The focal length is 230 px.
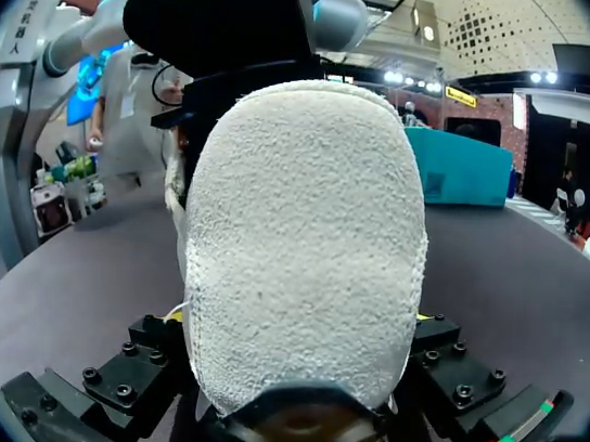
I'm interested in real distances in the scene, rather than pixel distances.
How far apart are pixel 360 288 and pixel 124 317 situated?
0.538 ft

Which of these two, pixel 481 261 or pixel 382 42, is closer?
pixel 481 261

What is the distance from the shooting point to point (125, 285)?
15.3cm

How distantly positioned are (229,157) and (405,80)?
6751 millimetres

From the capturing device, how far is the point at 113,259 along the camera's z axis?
188 millimetres

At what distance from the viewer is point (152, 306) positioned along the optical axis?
0.449 ft

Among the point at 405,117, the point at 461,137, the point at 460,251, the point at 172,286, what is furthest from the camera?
the point at 405,117

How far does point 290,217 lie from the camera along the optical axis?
56 millimetres

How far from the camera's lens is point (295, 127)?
5.8 centimetres

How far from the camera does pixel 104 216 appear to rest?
0.313 meters

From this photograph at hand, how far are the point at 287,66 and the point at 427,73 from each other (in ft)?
22.605

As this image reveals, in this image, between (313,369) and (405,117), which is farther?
(405,117)

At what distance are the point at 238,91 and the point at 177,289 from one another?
0.148 m

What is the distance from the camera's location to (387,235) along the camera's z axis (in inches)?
2.17

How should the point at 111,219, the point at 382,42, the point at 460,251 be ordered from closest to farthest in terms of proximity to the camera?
the point at 460,251 → the point at 111,219 → the point at 382,42

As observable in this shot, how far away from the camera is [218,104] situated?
0.105m

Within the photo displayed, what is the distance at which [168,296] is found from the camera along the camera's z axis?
0.491ft

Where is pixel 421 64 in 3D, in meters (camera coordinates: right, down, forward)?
(3.423, -4.267, 4.412)

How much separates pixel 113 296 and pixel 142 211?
23.7 centimetres

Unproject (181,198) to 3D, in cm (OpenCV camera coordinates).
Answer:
(-5.8, -1.2, 10.7)

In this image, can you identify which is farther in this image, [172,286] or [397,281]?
[172,286]

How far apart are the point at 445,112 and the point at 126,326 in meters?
6.775

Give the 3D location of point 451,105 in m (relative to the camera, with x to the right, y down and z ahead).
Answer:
(4.172, -3.093, 4.458)
